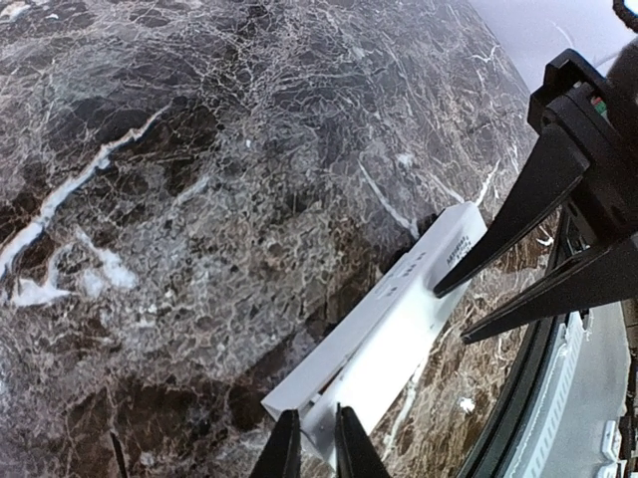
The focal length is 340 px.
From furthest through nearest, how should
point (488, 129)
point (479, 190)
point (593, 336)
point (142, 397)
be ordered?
point (593, 336) → point (488, 129) → point (479, 190) → point (142, 397)

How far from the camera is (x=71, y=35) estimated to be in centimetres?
10.4

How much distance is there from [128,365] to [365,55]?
21.9cm

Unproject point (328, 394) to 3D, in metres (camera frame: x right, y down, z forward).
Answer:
(0.005, 0.047, 0.097)

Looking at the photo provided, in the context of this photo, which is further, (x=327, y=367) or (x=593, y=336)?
(x=593, y=336)

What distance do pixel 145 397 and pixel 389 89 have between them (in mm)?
216

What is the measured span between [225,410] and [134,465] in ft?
0.126

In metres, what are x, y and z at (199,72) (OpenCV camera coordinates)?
(-0.050, -0.075, 0.135)

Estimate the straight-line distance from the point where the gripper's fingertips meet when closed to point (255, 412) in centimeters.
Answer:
3.1

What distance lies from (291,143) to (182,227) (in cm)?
6.4

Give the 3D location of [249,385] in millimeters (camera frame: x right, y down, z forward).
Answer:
(-22, 52, 114)

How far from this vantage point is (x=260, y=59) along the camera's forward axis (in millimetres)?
155

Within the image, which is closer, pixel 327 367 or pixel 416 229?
pixel 327 367

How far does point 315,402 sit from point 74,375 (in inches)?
3.02

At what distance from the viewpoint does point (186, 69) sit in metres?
0.132

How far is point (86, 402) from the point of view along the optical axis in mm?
83

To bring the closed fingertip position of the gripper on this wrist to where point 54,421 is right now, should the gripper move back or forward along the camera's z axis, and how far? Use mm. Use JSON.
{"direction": "back", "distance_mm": 17}

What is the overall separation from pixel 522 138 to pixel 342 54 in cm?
27.5

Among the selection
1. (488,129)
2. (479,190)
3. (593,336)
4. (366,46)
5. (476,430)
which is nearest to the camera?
(476,430)

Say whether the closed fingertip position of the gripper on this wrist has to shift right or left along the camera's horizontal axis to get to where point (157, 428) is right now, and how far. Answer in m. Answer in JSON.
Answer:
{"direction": "left", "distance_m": 0.053}

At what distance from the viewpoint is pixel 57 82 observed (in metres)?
0.099

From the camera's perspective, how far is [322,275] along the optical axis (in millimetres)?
143

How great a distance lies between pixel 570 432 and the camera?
10.00 inches

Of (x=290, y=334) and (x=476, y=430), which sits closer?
(x=290, y=334)

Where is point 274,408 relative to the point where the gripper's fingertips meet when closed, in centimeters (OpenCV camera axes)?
(-1.5, 0.2, 1.2)

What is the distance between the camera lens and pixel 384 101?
0.200 m

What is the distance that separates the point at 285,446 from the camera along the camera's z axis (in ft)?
0.229
